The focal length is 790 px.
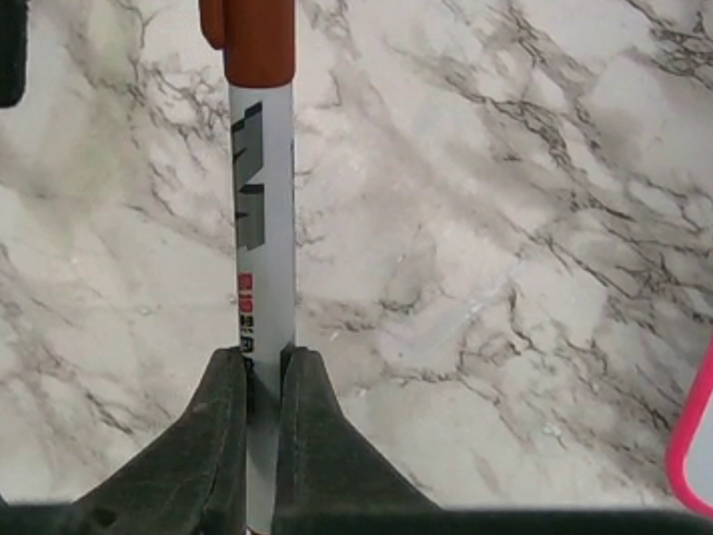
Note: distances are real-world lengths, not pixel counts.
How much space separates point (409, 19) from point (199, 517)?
1.102 ft

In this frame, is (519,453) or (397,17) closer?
(519,453)

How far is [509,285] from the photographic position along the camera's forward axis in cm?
35.2

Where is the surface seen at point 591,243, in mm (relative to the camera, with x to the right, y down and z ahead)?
(102, -11, 350)

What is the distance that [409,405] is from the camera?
35.1 cm

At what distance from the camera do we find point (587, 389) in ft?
1.12

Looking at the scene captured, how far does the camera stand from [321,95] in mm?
375

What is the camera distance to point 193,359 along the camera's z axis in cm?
36.7

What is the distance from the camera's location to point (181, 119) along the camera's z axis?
383 mm

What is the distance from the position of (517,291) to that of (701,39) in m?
0.14

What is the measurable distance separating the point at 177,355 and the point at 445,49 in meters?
0.19

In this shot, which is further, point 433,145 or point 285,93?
point 433,145

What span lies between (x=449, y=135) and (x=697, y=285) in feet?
0.41

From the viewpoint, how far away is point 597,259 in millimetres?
348

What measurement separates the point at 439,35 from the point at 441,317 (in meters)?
0.13

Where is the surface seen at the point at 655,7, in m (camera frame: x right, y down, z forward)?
(0.134, -0.117, 0.359)

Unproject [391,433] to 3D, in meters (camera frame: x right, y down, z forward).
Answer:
(0.015, 0.074, 0.351)

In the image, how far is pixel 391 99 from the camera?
1.213 feet

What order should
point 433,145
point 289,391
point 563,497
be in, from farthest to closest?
point 433,145, point 563,497, point 289,391

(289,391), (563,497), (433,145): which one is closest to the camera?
(289,391)

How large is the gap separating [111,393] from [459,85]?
21.9cm

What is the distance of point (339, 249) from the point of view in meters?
0.36

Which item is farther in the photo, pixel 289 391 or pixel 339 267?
pixel 339 267
